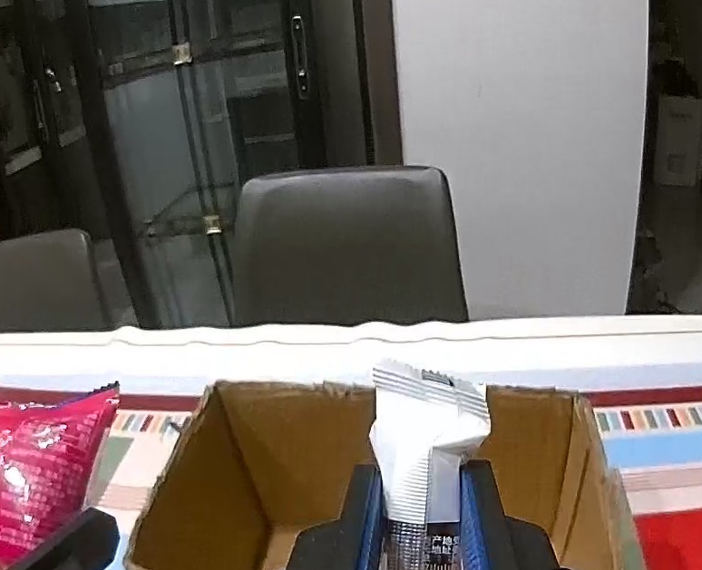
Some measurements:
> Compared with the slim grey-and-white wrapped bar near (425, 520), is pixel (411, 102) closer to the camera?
no
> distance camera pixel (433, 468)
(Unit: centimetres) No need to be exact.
Approximately 11 cm.
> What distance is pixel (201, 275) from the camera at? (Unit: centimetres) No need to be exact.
The depth is 174 cm.
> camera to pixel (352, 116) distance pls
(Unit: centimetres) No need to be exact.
Roughly 139 cm from the viewpoint.
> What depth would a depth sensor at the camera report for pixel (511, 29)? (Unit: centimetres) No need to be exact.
I'd estimate 114 cm.
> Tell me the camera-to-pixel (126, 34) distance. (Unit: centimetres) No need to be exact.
It's 139 cm away.
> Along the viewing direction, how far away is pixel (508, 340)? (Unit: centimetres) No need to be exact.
Around 62 cm.
